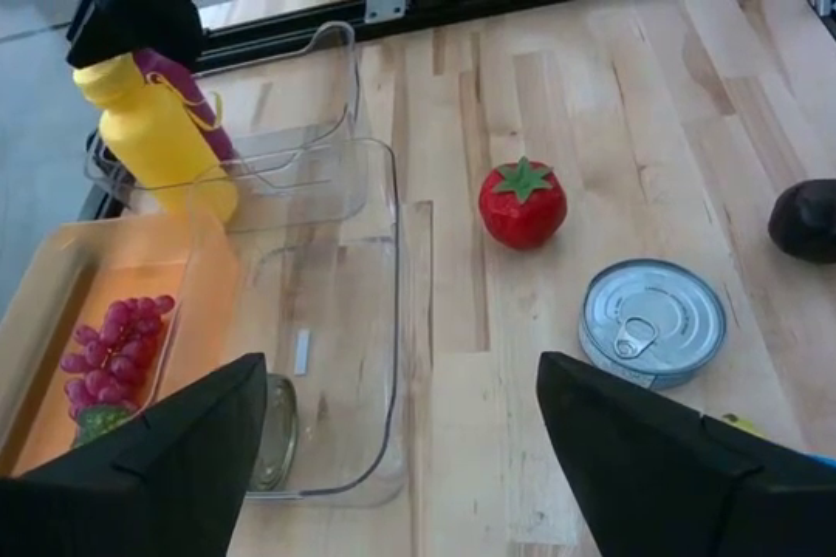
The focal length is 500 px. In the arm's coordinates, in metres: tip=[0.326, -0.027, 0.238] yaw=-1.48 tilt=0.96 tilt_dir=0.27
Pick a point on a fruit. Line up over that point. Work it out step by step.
Fruit: at (522, 198)
Spot straight below the gripper: (479, 531)
Gap right in the picture ≈ 0.063 m
Gap up in the picture ≈ 0.212 m
Picture right, in the arm's axes = (cos(yaw), sin(yaw)) = (cos(-1.48), sin(-1.48)) = (0.091, -0.996)
Picture up, in the arm's axes = (-sin(yaw), cos(yaw)) = (0.996, 0.091)
Move = gap right · picture right + gap up · picture up = 0.063 · (0.091, -0.996) + 0.212 · (0.996, 0.091) = (0.217, -0.043) m
Target = tip + move = (0.326, -0.027) + (0.217, -0.043) = (0.543, -0.070) m
Distance to move = √(0.217² + (-0.043)²) = 0.221 m
Lined up before the move (within 0.02 m)? 0.221 ≥ 0.02, so no
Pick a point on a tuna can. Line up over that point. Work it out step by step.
Tuna can: at (654, 310)
Spot straight below the gripper: (479, 531)
Gap right in the picture ≈ 0.133 m
Gap up in the picture ≈ 0.123 m
Picture right, in the arm's axes = (cos(yaw), sin(yaw)) = (cos(-1.48), sin(-1.48)) = (0.091, -0.996)
Picture up, in the arm's axes = (-sin(yaw), cos(yaw)) = (0.996, 0.091)
Move = gap right · picture right + gap up · picture up = 0.133 · (0.091, -0.996) + 0.123 · (0.996, 0.091) = (0.135, -0.121) m
Target = tip + move = (0.326, -0.027) + (0.135, -0.121) = (0.461, -0.148) m
Distance to move = √(0.135² + (-0.121)²) = 0.181 m
Lined up before the move (within 0.02 m)? 0.181 ≥ 0.02, so no
